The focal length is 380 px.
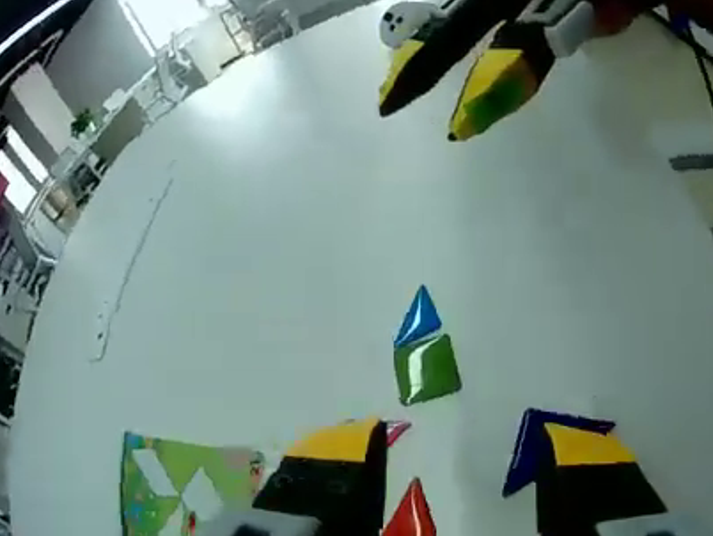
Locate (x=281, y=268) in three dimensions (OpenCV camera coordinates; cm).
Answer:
(-5.9, 0.1, 28.8)

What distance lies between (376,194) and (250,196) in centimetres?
15.8

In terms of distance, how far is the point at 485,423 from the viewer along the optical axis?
16.0 centimetres

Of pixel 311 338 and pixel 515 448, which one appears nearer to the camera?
pixel 515 448

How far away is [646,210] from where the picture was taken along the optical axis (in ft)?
0.558

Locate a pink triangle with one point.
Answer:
(392, 430)

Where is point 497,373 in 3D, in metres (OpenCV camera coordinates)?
(0.067, 0.053, 0.170)

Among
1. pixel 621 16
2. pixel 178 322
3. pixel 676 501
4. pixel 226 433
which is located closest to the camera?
pixel 676 501

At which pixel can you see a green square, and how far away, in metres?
[426, 370], 0.189 metres

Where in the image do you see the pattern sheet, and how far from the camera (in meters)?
(183, 485), 0.194 meters

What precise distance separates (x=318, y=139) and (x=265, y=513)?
1.188 ft

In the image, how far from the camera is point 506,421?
6.10 inches

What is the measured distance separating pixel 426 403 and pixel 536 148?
0.190 m

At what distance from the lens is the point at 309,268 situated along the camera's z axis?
0.893 feet

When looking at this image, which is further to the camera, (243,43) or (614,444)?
(243,43)

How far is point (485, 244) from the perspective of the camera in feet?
0.701

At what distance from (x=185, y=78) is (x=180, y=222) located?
11.410 ft

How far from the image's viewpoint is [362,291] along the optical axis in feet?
0.780

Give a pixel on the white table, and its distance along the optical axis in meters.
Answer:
(263, 210), 0.347 meters

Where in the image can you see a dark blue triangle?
(532, 437)

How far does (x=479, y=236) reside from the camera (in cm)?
21.8

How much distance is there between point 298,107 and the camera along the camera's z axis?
1.501ft
